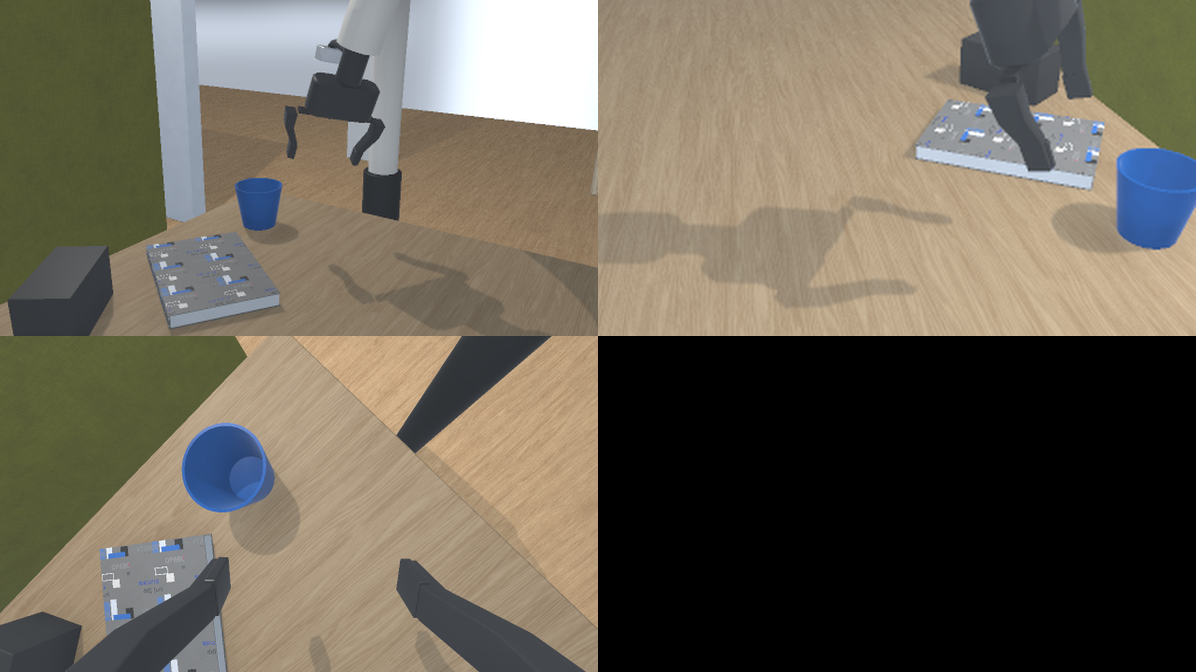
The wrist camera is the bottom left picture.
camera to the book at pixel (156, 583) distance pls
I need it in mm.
roughly 312 mm

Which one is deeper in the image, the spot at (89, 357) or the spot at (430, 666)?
the spot at (89, 357)

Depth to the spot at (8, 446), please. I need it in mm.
roughly 511 mm

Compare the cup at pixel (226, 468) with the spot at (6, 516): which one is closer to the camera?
the cup at pixel (226, 468)

